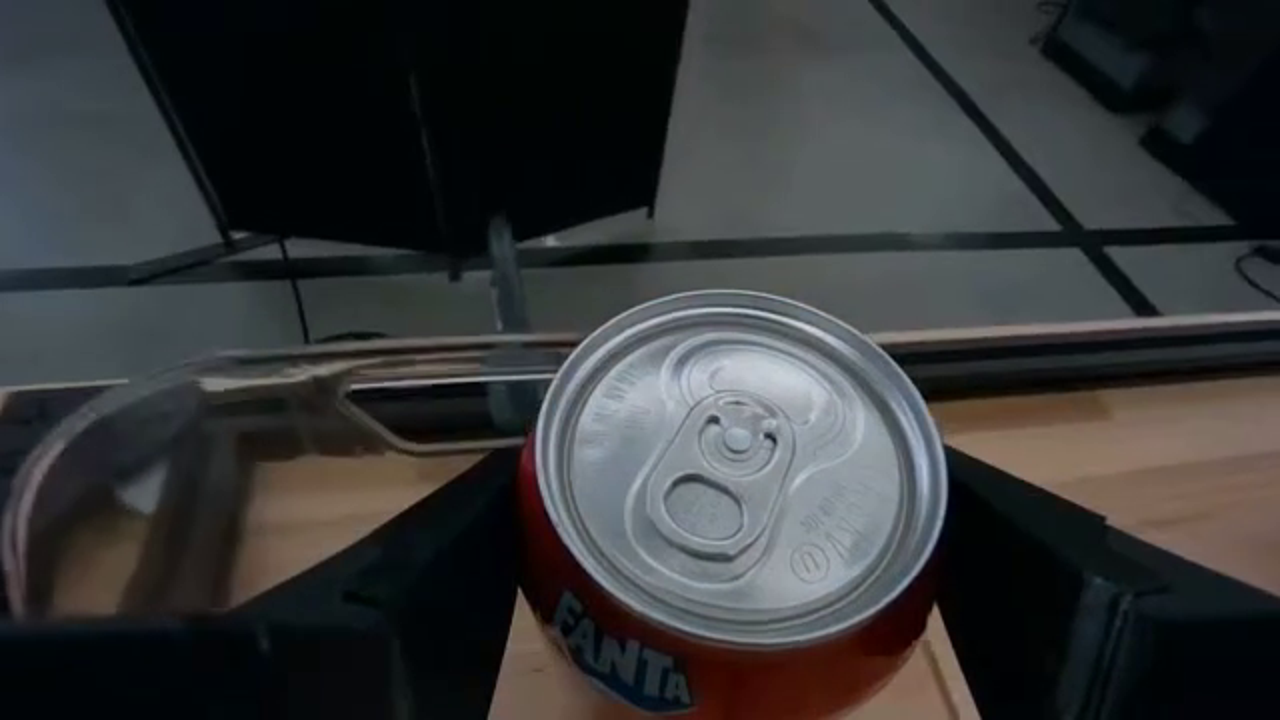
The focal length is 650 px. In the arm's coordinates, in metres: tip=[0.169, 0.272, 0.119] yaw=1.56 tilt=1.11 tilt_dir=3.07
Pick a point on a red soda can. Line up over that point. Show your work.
Red soda can: pixel (731, 471)
Spot straight below the gripper: (704, 479)
Offset right in the picture ≈ -0.002 m
Offset up in the picture ≈ -0.013 m
Picture right, in the arm's axes = (cos(yaw), sin(yaw)) = (cos(1.56), sin(1.56)) = (0.011, 1.000)
Picture up, in the arm's axes = (-sin(yaw), cos(yaw)) = (-1.000, 0.011)
Move = offset right * picture right + offset up * picture up = -0.002 * (0.011, 1.000) + (-0.013) * (-1.000, 0.011) = (0.013, -0.002) m
Goal = tip + move = (0.169, 0.272) + (0.013, -0.002) = (0.182, 0.270) m
Length of the move = sqrt(0.013^2 + (-0.002)^2) = 0.013 m
Lined up before the move (within 0.02 m)? 0.013 < 0.02, so yes
